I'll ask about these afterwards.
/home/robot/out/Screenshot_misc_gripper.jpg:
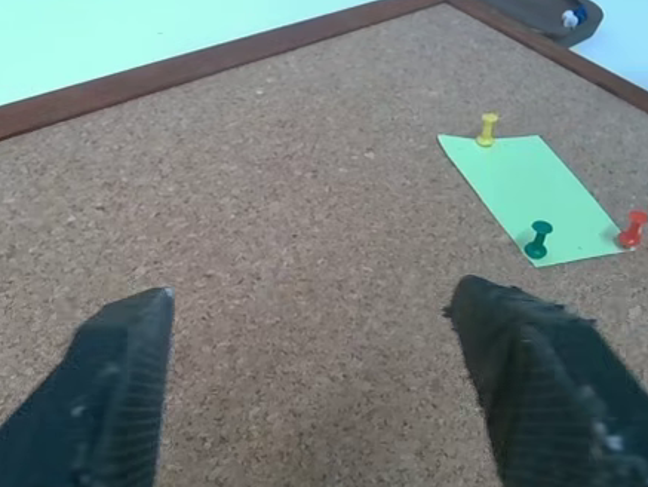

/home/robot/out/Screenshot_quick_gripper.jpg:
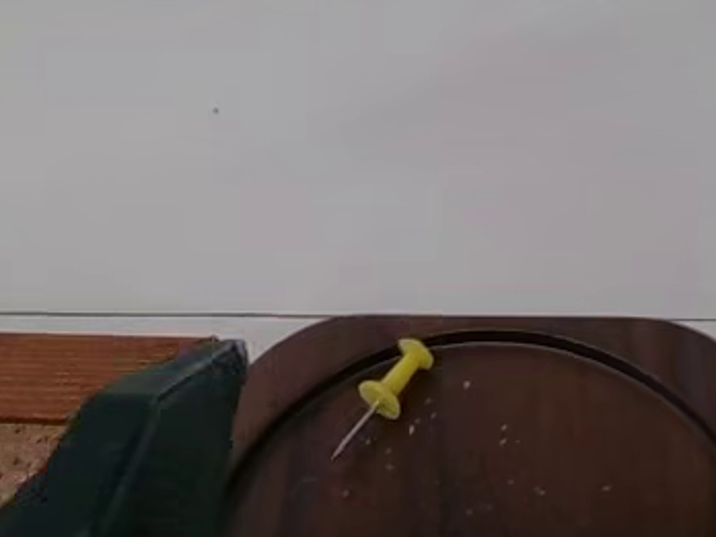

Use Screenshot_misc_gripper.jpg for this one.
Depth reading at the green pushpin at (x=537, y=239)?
215 mm
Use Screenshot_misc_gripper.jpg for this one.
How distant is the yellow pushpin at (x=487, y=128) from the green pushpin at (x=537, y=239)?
65 mm
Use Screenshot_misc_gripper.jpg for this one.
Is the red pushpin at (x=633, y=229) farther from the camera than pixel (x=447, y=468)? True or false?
True
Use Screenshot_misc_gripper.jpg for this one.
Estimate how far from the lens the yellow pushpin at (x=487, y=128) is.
259 mm
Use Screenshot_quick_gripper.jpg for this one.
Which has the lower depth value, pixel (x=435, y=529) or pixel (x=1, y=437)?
Pixel (x=435, y=529)
